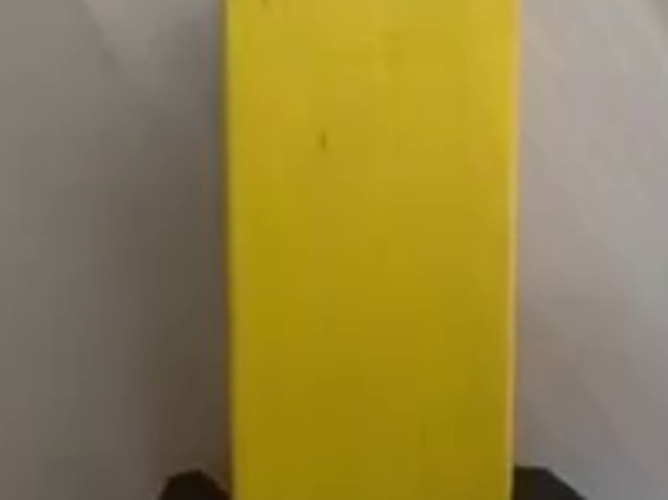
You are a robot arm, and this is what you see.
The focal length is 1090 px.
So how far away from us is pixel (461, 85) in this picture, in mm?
91 millimetres

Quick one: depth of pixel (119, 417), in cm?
10.3 centimetres

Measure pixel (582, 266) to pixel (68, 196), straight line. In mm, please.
49 millimetres

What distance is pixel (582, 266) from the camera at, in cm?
10.5 centimetres

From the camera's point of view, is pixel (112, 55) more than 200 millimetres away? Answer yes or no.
no

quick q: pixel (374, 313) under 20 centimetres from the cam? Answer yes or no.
yes

